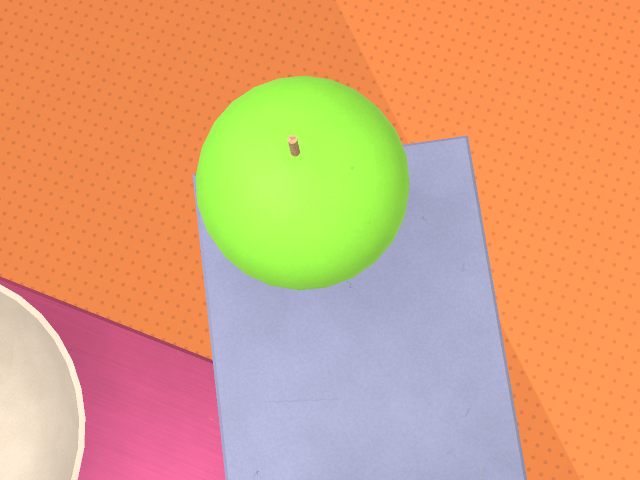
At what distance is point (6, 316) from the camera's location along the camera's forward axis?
60.0cm

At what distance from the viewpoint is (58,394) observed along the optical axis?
0.594 meters

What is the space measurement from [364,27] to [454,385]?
130.3 centimetres

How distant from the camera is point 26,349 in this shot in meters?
0.605

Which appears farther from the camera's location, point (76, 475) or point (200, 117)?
point (200, 117)

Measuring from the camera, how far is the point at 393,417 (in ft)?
1.166

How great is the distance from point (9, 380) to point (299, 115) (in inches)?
13.72

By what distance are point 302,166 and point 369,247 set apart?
0.101 feet

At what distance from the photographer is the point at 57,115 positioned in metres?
1.611

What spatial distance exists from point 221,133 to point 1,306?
303 millimetres

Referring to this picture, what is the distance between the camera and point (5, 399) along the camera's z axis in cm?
61.5

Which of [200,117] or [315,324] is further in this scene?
[200,117]

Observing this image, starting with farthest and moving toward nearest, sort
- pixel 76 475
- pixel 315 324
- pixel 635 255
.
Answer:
pixel 635 255 > pixel 76 475 > pixel 315 324

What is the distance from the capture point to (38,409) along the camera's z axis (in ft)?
1.993

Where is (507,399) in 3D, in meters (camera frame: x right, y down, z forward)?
(0.055, 0.047, 0.355)

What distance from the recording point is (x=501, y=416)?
13.92 inches

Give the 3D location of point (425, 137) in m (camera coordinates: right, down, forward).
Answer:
(0.138, -0.134, 1.574)

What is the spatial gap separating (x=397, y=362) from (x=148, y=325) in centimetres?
119.9

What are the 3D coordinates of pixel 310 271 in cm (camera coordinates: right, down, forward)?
(-0.3, 0.9, 32.8)

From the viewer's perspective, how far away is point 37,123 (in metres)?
1.609

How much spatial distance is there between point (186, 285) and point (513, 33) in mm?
548

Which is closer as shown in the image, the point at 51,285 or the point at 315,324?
the point at 315,324

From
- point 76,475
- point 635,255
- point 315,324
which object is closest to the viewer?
point 315,324
